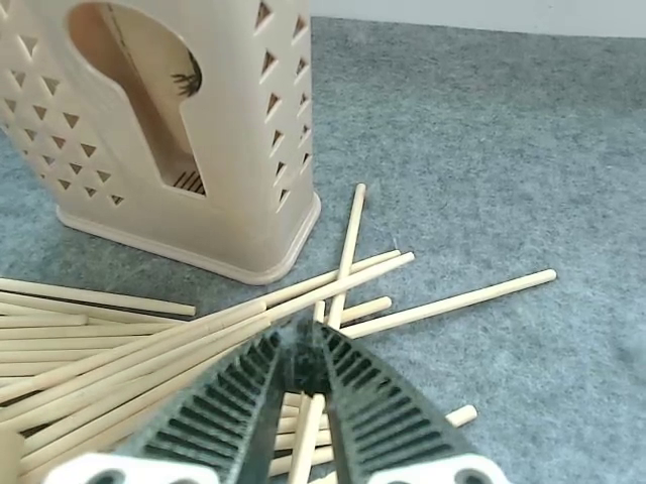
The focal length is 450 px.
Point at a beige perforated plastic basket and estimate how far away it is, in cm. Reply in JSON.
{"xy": [216, 197], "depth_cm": 18.8}
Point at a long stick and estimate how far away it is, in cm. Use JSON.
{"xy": [7, 284], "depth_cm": 22.1}
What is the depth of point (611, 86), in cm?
34.3
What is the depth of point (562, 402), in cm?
19.1
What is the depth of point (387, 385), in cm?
9.1
